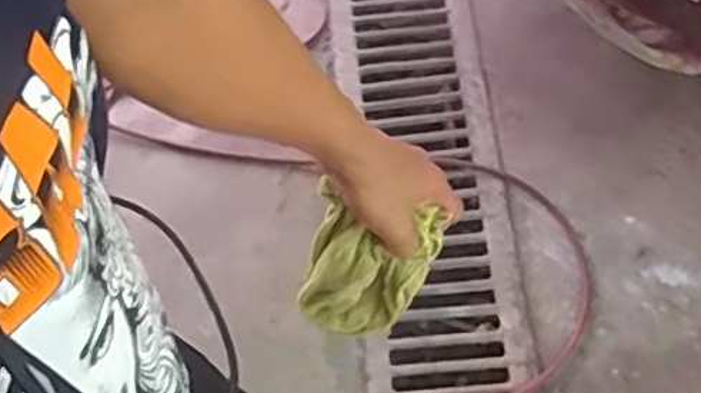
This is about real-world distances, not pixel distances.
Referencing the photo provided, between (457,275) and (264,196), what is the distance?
37.6 centimetres

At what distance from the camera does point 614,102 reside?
1.619 meters

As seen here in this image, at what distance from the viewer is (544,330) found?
1378mm

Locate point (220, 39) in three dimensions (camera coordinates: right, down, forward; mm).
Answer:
(-71, -85, 448)

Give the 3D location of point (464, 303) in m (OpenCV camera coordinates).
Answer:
(0.203, 0.191, 1.445)

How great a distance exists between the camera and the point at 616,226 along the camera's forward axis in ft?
4.773

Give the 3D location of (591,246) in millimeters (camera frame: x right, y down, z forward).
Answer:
(430, 89, 1442)

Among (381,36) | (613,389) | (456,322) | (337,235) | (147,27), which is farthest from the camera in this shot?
(381,36)

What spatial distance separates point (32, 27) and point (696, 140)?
147.9 centimetres

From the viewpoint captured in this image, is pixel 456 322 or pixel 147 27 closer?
pixel 147 27

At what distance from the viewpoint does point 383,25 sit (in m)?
1.779

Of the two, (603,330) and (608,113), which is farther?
(608,113)

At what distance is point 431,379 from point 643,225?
472 millimetres

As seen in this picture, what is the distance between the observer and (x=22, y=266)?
269 mm

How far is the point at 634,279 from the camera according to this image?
1.404m

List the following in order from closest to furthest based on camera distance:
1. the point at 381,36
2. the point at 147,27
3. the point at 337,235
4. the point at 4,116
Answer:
the point at 4,116
the point at 147,27
the point at 337,235
the point at 381,36

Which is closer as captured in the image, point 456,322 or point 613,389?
point 613,389

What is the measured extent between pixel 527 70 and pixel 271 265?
0.682m

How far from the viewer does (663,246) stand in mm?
1431

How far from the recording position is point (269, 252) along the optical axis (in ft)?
4.646

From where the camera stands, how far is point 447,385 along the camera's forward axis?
4.497 ft

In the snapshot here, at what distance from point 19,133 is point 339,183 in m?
0.368

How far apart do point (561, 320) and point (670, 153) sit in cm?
41.0
